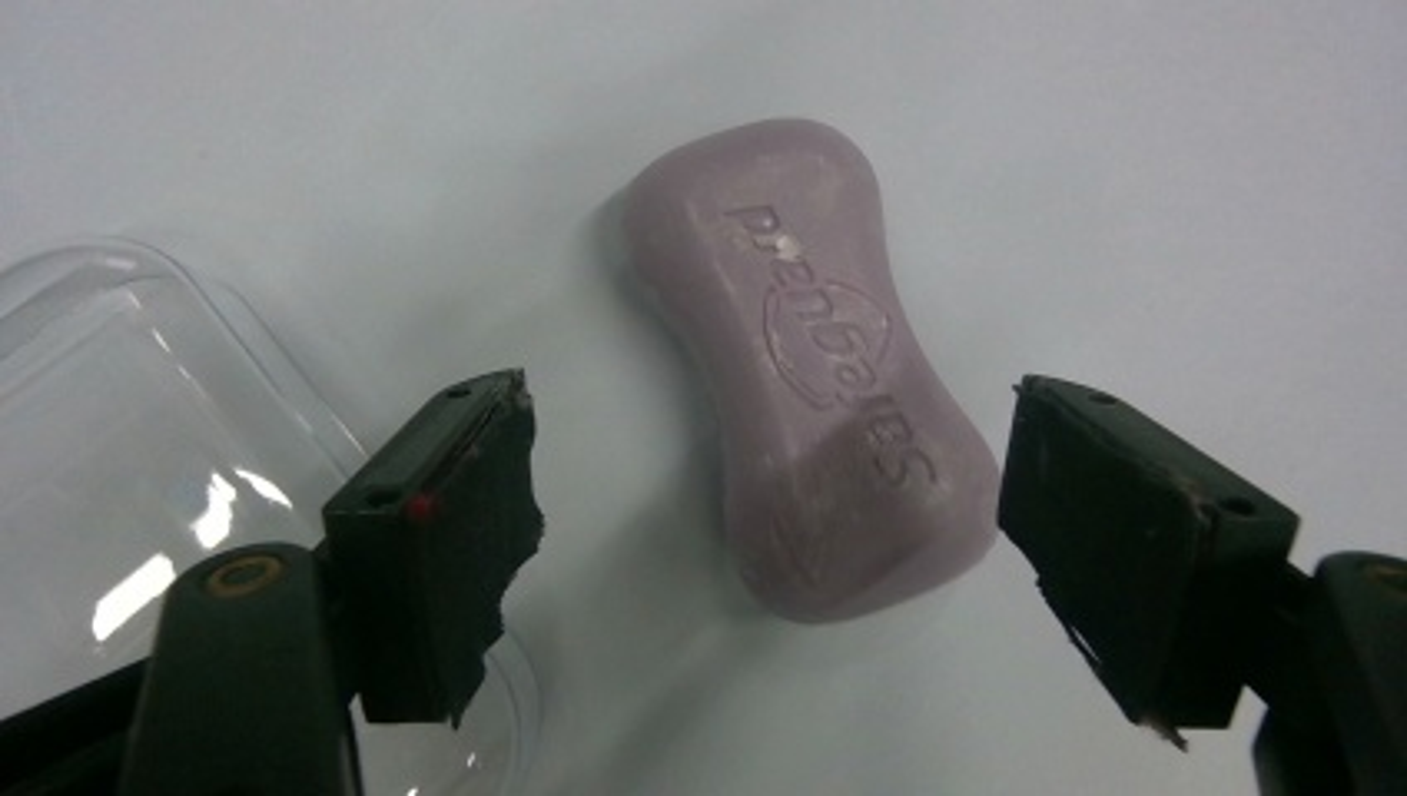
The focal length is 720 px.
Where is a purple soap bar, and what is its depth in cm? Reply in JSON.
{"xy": [857, 456], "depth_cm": 12.0}
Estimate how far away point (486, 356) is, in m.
0.15
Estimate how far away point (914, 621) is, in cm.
14.7
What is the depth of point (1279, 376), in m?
0.16
